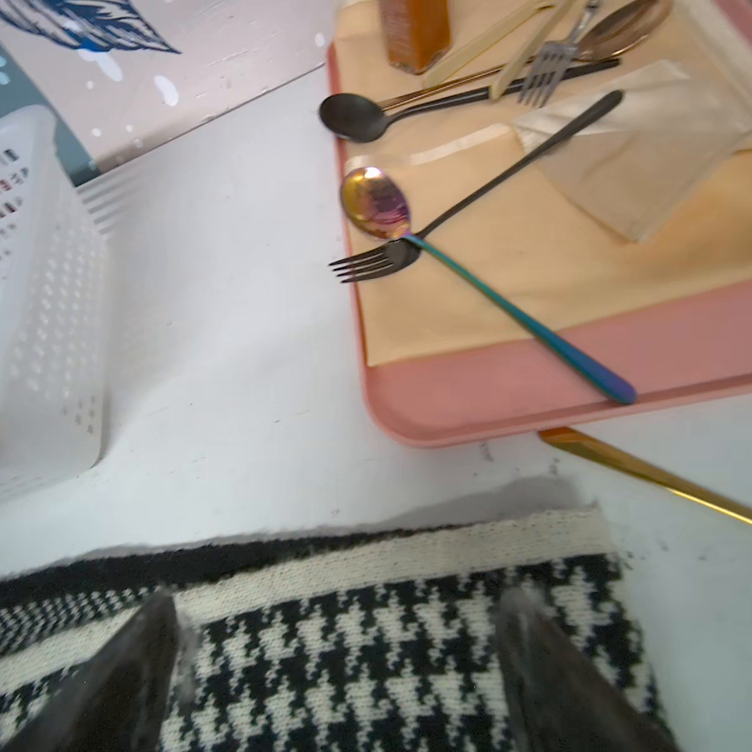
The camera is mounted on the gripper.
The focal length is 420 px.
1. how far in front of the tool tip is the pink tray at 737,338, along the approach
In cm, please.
12.4 centimetres
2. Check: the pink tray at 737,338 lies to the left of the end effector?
no
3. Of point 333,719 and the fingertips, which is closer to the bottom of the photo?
point 333,719
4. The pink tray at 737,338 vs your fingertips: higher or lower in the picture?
higher
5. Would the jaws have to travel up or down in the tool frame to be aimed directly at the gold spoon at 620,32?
up
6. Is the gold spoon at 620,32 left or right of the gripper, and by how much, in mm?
right: 197 millimetres
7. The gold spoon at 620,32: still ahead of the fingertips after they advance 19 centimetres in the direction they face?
yes
